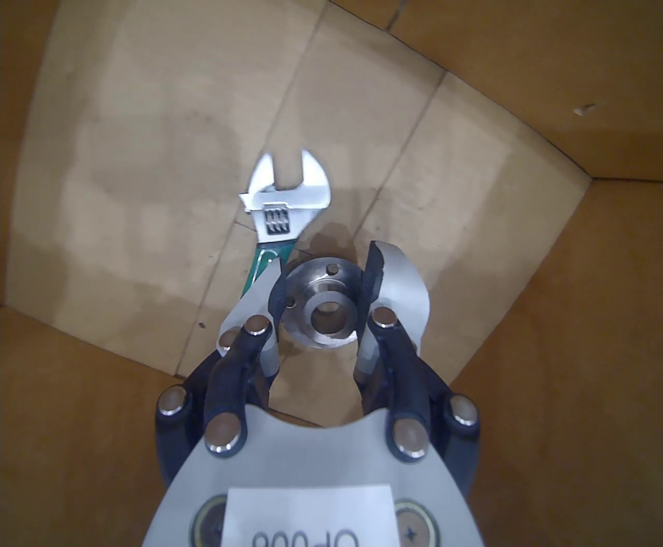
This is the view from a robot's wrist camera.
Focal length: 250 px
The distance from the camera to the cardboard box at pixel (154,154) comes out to 12 centimetres.
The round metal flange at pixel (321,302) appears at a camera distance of 12 centimetres.
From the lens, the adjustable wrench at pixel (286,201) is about 12 centimetres away.
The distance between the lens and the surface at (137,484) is 10 centimetres.
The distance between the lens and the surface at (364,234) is 13 centimetres.
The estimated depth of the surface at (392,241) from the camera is 14 centimetres.
